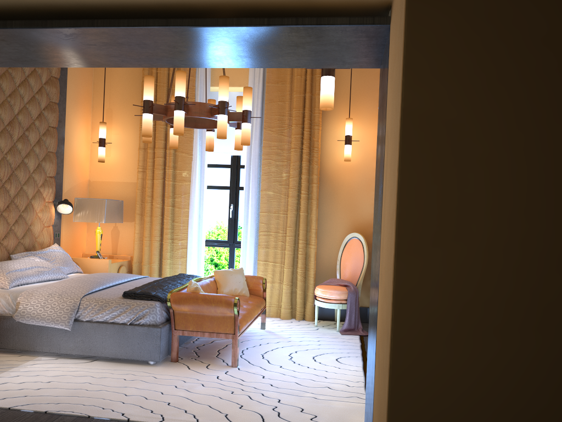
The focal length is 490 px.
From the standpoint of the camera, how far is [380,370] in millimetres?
1785

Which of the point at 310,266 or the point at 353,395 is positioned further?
the point at 310,266

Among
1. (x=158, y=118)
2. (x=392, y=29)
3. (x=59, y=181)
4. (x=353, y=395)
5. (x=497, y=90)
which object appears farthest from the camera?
(x=59, y=181)

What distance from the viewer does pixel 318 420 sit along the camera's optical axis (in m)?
3.09

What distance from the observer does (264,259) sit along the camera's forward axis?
20.6ft

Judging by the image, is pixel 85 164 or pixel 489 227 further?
pixel 85 164

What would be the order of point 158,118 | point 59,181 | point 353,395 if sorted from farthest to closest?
1. point 59,181
2. point 158,118
3. point 353,395

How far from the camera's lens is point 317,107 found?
241 inches

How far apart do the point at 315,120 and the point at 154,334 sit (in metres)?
3.40

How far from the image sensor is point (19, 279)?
14.9 ft

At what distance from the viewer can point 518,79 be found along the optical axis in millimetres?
1449

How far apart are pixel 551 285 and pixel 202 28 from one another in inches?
67.4

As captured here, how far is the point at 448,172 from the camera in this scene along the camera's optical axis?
58.1 inches

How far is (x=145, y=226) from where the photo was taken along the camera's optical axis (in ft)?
21.0

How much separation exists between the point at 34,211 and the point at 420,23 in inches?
201

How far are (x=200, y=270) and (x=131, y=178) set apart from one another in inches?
62.4

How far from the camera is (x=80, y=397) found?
10.8 feet

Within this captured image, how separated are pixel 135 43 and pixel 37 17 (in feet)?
1.57

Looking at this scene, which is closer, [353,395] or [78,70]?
[353,395]

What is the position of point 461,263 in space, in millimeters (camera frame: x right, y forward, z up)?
(546, 1470, -127)

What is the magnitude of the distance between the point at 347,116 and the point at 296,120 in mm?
682

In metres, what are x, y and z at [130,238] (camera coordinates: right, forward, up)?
(-2.05, 6.66, -0.24)

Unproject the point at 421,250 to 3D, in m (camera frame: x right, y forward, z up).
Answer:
(0.43, 1.49, -0.09)
